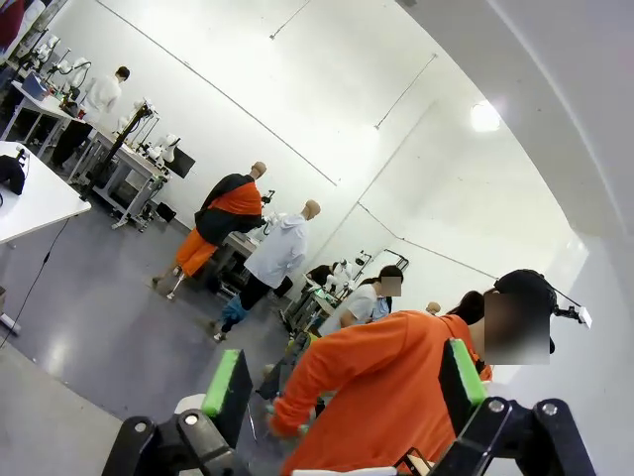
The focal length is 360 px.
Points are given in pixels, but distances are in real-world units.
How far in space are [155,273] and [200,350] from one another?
55.87 inches

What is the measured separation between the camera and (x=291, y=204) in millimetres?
6725

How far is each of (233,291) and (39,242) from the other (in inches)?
110.86

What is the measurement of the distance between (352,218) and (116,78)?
4.889m

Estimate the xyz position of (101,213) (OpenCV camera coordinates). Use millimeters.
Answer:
(-3151, -603, 4369)

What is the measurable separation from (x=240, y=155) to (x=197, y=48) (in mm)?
2303

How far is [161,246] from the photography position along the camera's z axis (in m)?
5.112

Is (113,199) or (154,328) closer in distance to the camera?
(154,328)

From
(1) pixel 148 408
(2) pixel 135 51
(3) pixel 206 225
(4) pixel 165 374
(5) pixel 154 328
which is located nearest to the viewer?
(1) pixel 148 408

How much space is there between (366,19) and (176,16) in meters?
3.686

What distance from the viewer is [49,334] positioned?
1.870 metres

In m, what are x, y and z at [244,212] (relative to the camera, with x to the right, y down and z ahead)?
(-0.827, -0.450, 3.606)

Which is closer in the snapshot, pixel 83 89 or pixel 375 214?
pixel 83 89

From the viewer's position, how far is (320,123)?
251.64 inches

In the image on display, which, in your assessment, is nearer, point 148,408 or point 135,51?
point 148,408

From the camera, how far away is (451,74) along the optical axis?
20.707 ft

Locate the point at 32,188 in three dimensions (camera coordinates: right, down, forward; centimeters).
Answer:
(-124.8, -28.8, 114.7)

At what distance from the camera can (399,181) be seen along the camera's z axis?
6.914 meters

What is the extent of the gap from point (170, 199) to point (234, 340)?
3.609 metres

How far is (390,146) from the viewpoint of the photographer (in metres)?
6.688

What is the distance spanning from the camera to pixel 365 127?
21.394ft

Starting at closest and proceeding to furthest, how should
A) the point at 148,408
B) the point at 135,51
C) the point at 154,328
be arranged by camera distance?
the point at 148,408 → the point at 154,328 → the point at 135,51

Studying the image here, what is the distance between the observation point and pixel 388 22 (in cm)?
590.4
